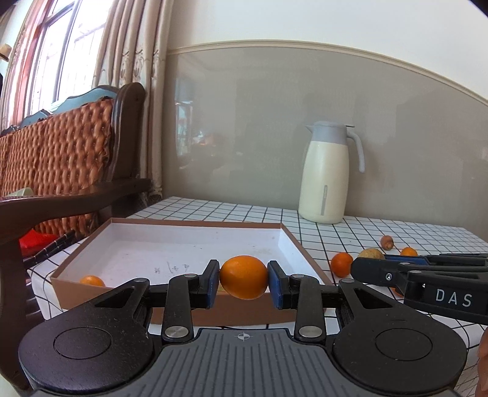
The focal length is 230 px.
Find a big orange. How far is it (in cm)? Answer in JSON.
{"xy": [243, 274], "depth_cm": 13.4}
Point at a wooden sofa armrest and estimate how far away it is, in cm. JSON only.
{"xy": [60, 205], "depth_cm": 36.6}
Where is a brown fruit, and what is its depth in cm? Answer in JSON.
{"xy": [387, 243], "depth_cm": 42.6}
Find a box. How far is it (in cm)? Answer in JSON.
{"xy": [126, 250], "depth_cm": 36.0}
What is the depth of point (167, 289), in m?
0.092
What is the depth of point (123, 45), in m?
0.617
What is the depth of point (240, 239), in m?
0.421
